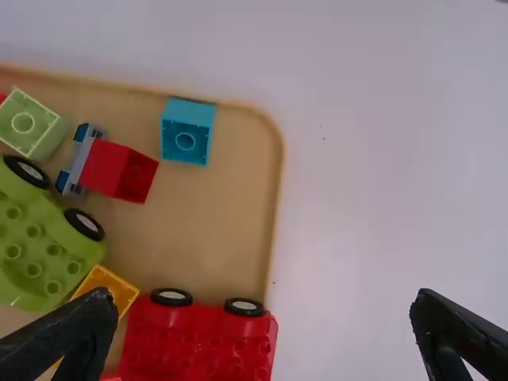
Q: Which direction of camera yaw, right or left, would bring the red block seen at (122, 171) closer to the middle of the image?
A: left
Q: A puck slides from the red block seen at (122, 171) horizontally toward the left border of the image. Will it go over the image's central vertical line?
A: no
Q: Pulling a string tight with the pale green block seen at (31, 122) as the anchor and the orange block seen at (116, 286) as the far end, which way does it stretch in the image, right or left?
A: right
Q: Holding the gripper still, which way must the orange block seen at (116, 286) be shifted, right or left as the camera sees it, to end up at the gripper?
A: right
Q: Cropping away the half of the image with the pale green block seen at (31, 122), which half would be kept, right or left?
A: right
